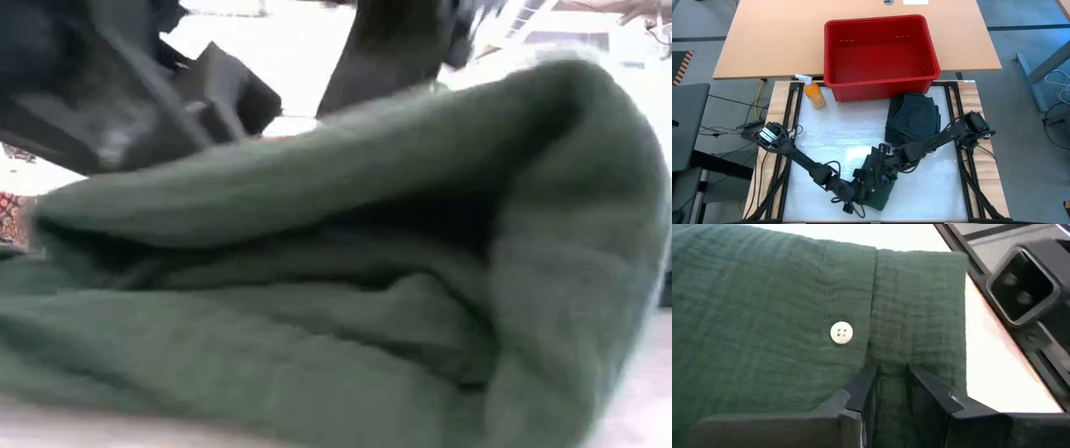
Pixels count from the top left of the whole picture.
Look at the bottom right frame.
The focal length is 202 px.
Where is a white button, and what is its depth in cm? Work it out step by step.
Pixel: (841, 333)
Edges: (833, 340), (849, 324)
Size in pixels = √((849 - 833)² + (340 - 324)²) = 23 px
Actual size ≈ 1.5 cm
Distance = focal length · actual size / size in pixels = 202 · 1.5 / 23 = 13.2 cm
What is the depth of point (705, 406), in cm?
10.7
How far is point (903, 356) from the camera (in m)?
0.124
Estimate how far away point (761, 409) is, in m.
0.106
